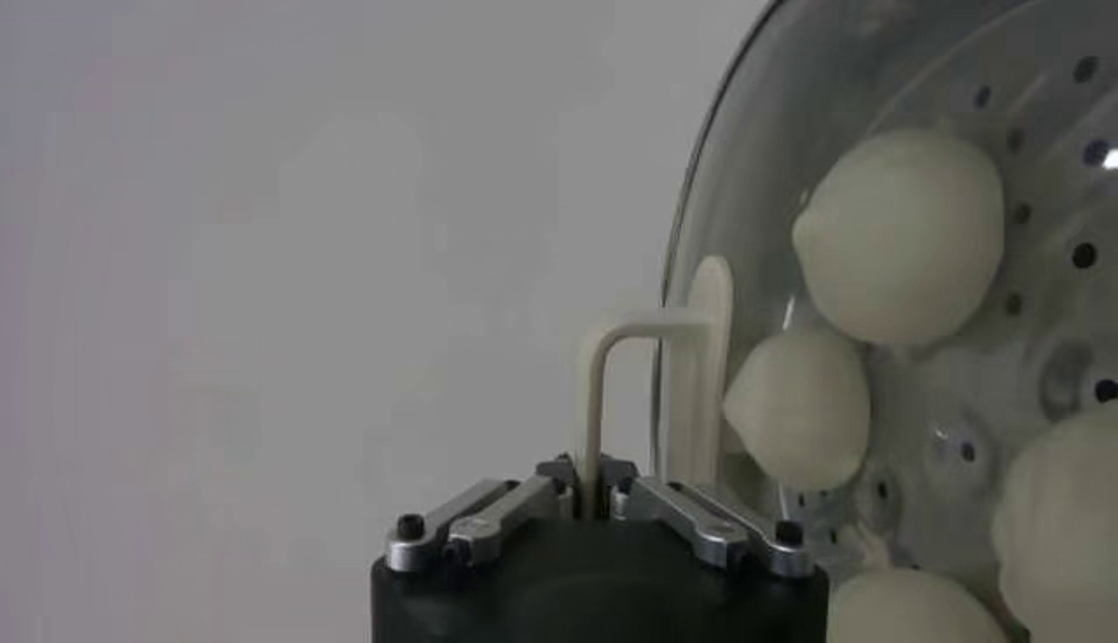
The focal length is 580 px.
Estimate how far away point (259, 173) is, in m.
0.423
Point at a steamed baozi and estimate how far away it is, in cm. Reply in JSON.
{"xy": [902, 228], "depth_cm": 18.0}
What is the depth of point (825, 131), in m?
0.230
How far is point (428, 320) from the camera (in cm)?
45.0
